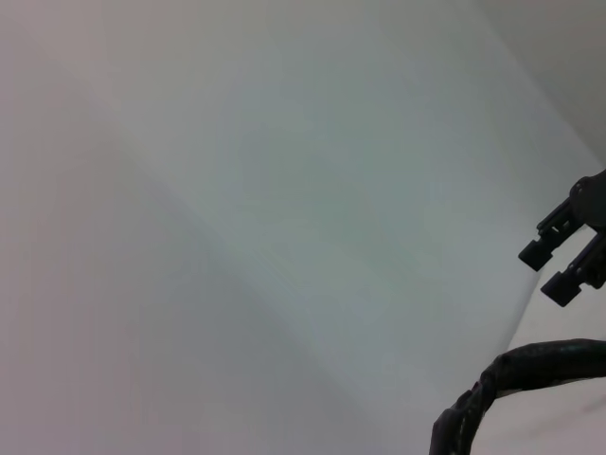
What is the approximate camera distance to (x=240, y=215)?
0.44 m

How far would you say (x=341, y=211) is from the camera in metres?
0.50

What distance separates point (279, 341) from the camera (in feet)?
1.39

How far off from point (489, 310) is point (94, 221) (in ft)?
1.28

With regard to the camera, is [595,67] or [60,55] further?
[595,67]

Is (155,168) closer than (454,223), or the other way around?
(155,168)

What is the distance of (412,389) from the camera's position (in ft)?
1.60

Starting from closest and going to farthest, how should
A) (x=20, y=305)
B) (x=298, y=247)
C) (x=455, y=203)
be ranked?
(x=20, y=305), (x=298, y=247), (x=455, y=203)

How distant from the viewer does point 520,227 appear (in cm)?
64.7

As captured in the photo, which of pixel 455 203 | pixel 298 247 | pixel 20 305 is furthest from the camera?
pixel 455 203

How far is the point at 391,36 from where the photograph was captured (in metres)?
0.63

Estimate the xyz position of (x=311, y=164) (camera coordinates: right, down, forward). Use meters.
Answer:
(0.013, -0.057, 0.501)

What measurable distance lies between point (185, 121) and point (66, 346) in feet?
0.61

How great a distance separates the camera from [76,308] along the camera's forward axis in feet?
1.16

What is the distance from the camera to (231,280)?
416mm

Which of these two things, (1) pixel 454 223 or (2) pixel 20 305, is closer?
(2) pixel 20 305

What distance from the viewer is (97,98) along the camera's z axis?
0.41m

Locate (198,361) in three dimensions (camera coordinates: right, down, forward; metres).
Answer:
(-0.065, 0.088, 0.385)

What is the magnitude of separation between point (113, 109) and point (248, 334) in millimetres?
185

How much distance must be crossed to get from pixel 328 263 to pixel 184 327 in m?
0.14

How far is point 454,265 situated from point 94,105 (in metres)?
0.36

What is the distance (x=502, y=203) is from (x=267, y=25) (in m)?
0.32

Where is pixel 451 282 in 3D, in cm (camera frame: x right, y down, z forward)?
(14.9, 5.0, 55.8)
